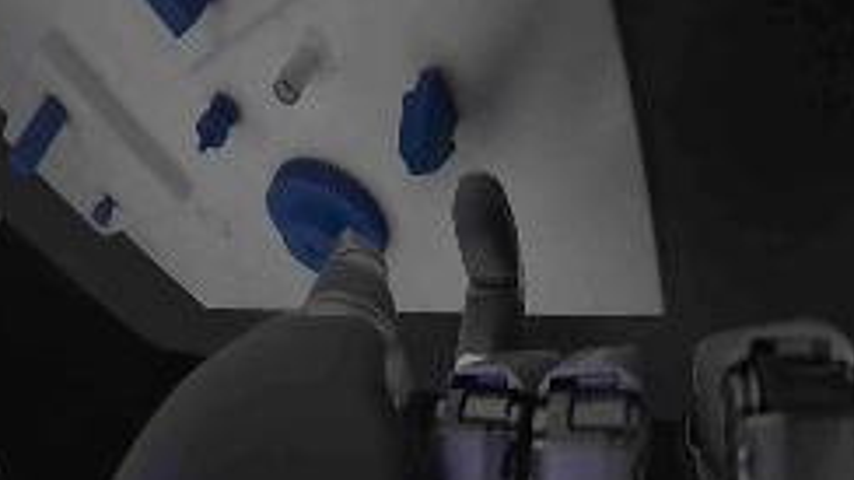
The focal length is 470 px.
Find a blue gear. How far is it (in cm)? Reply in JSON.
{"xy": [313, 201], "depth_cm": 20.1}
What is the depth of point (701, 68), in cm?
11.4
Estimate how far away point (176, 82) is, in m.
0.190
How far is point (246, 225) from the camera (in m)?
0.263
